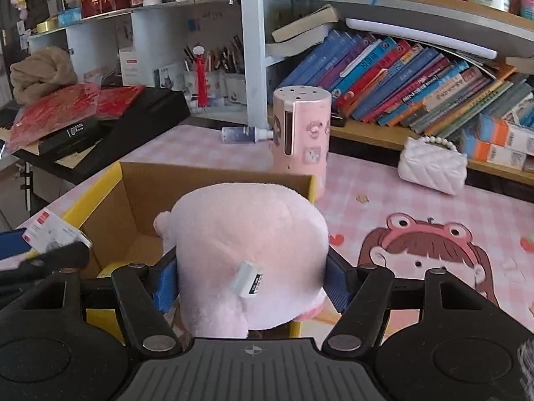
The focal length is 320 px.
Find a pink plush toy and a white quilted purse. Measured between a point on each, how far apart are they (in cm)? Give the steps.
Pink plush toy: at (221, 226), depth ≈ 11.2 cm
White quilted purse: at (430, 165), depth ≈ 45.9 cm
Difference across the image ≈ 30.6 cm
Depth difference = 45.9 - 11.2 = 34.7 cm
Total distance = √(difference across the image² + depth difference²) = √(30.6² + 34.7²) = 46.3 cm
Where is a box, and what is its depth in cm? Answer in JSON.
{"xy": [493, 131], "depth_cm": 45.4}
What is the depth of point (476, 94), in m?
0.481
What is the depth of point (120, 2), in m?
0.795
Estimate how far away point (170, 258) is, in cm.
11.5
